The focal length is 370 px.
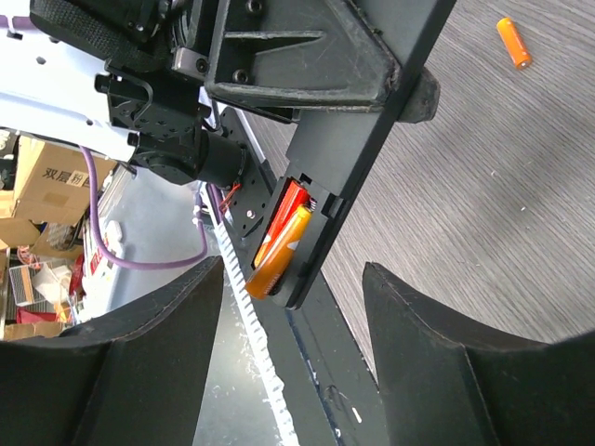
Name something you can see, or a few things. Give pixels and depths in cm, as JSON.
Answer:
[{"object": "orange battery", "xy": [278, 252], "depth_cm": 14.4}, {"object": "red battery", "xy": [285, 212], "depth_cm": 14.9}]

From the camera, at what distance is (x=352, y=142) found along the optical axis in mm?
126

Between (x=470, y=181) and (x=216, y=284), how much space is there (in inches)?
8.76

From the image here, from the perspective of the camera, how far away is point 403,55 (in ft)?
0.368

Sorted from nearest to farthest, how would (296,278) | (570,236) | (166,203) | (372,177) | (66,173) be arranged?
(296,278), (570,236), (372,177), (166,203), (66,173)

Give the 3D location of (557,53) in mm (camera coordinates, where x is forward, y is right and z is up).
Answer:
(251, 180, 118)

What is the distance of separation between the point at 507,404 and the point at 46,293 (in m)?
3.487

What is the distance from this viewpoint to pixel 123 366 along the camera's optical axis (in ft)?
0.211

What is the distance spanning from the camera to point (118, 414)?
6.6cm

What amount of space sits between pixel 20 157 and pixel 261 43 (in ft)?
3.186

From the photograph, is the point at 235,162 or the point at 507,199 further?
the point at 235,162

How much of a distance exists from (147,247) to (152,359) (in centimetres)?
61.0

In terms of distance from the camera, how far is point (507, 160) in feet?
0.861

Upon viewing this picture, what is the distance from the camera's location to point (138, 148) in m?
0.352

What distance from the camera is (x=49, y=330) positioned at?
2.684m

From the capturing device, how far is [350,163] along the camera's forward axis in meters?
0.126

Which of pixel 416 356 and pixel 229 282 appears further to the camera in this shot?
pixel 229 282

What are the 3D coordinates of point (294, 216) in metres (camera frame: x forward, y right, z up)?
(0.142, -0.002, 0.002)
